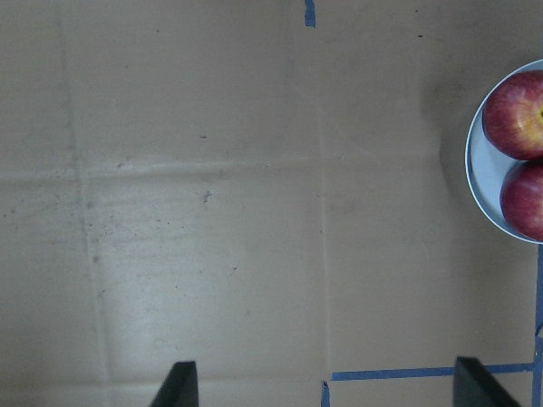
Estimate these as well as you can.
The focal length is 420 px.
Input: How far forward is the plate near (488, 165), measured from the fingertips along where the gripper points?
Output: 10.8 in forward.
Input: What side-to-side motion aligns the claw with the plate near (488, 165)?
Output: Looks like 7.4 in to the right.
Input: Identify whether the end effector should move up or down in the wrist image to point at the plate near (488, 165).
Output: I'd say up.
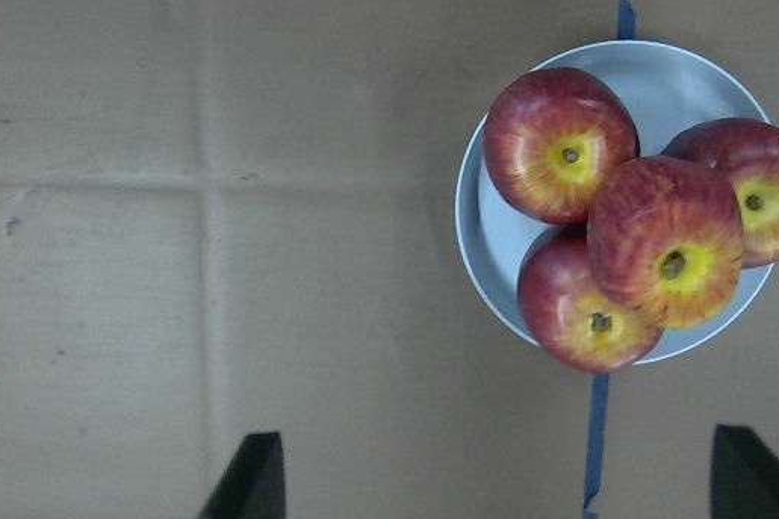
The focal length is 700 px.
Input: How far forward is the plate near (672, 90), measured from the fingertips along where the gripper points?
Output: 9.2 in forward.
Input: What side-to-side motion aligns the claw with the plate near (672, 90)?
Output: Looks like 4.5 in to the right.
Input: Identify whether the end effector should move up or down in the wrist image to point at the plate near (672, 90).
Output: I'd say up.
